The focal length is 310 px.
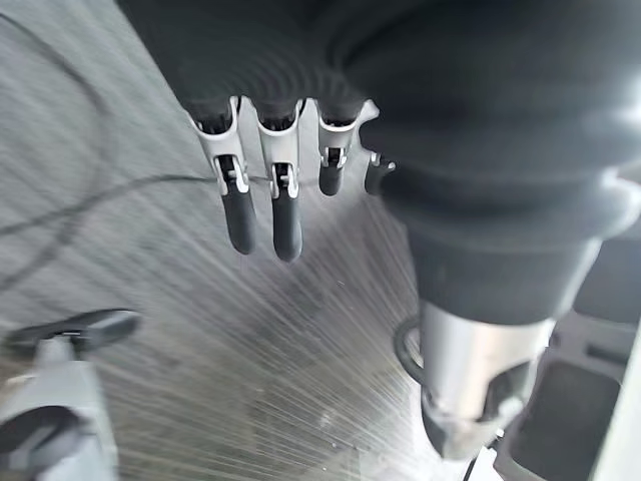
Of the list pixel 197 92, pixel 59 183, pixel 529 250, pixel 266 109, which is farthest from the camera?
pixel 59 183

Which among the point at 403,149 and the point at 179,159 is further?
the point at 179,159

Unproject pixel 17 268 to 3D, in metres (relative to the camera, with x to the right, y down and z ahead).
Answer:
(-0.489, 0.016, 0.487)

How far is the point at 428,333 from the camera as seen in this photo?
7.8 centimetres

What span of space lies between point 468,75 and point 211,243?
71.9cm

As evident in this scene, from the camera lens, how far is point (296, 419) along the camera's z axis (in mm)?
1027

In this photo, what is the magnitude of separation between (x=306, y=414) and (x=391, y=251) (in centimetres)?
68.0

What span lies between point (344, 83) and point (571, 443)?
0.719 meters

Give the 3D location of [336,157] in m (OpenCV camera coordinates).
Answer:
(0.004, -0.050, 0.156)

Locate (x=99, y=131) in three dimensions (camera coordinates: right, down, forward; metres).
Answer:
(-0.387, -0.214, 0.528)

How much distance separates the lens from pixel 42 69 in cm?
46.4

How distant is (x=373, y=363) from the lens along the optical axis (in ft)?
4.310

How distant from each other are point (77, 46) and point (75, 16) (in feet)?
0.142

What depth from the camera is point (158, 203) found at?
24.18 inches

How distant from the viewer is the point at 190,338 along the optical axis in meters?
0.713

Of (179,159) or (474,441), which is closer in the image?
(474,441)

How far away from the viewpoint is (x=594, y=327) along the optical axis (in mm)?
602

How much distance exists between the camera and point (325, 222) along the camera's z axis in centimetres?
96.3

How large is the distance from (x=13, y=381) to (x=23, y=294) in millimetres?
149

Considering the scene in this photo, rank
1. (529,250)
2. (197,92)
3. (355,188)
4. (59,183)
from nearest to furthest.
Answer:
(529,250), (197,92), (59,183), (355,188)

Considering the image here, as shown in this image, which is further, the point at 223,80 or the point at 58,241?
the point at 58,241

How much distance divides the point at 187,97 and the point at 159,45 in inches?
0.78

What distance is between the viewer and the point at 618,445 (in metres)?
0.446
